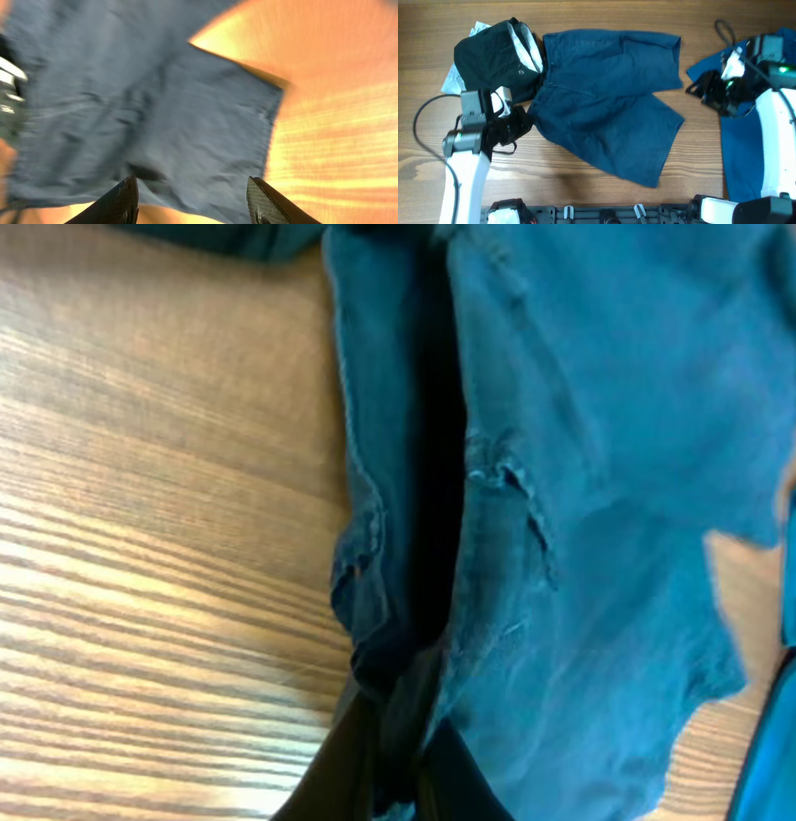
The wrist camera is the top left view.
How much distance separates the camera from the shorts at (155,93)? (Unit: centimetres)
About 33.4 cm.

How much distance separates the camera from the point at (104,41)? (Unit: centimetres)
About 34.5 cm.

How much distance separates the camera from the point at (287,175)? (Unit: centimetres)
About 28.0 cm.

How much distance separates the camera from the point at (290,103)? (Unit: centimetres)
About 24.8 cm.

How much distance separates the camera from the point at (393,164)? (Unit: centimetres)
About 22.2 cm.

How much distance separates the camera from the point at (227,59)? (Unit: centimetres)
About 26.4 cm.

